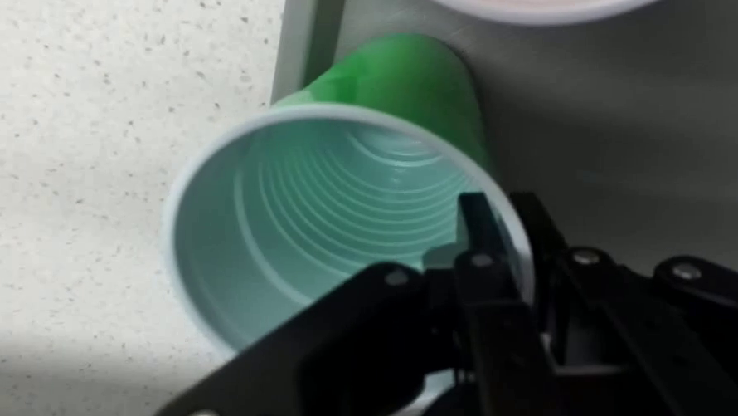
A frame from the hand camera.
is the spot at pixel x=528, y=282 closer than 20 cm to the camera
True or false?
true
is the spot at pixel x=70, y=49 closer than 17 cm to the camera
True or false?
false
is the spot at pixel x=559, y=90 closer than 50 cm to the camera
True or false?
true
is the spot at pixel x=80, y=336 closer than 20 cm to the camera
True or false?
false
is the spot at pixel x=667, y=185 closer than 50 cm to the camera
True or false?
true
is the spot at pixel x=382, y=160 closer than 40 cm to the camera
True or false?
true
